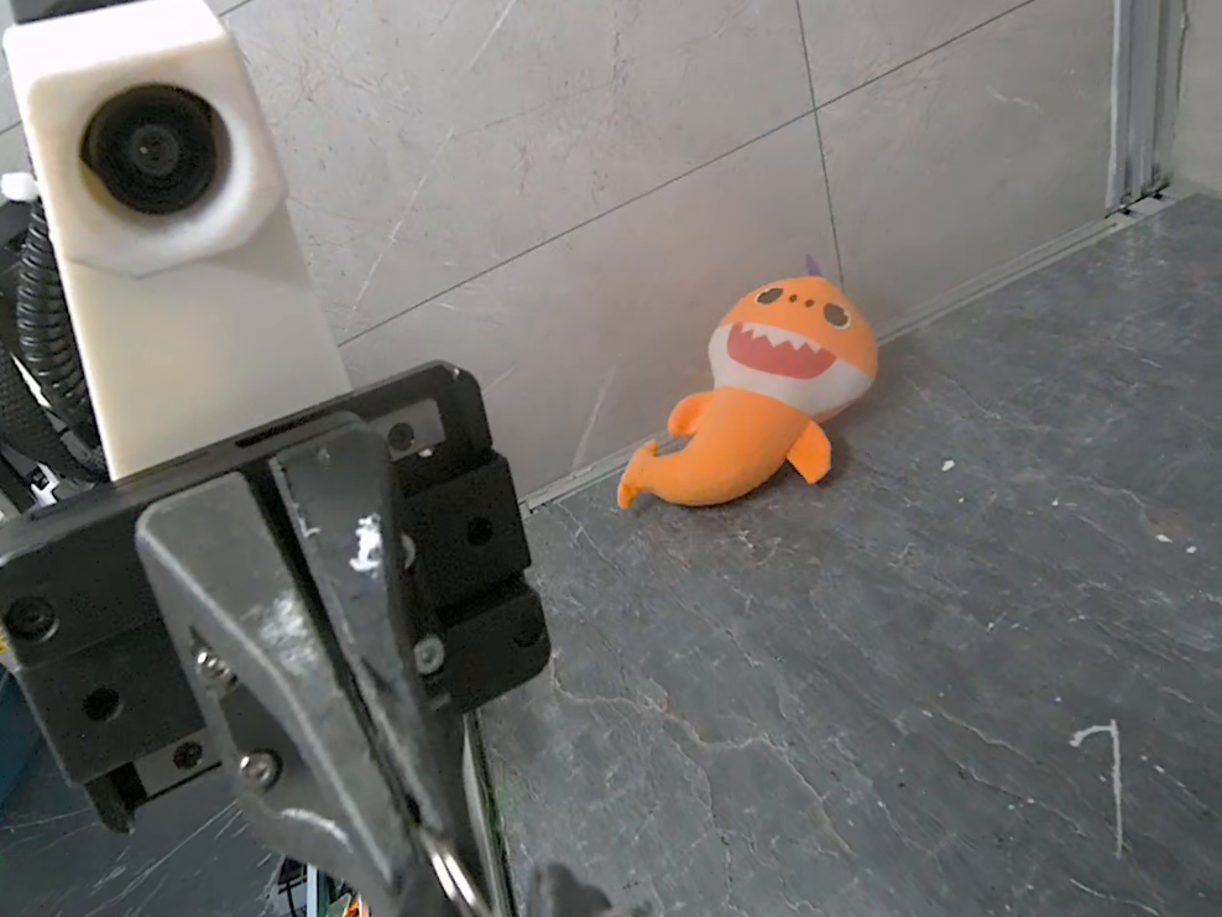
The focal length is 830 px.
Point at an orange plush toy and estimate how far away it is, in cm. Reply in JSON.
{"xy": [788, 344], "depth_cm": 63.1}
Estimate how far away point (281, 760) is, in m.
0.14
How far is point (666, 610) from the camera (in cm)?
59.9
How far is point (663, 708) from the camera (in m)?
0.54
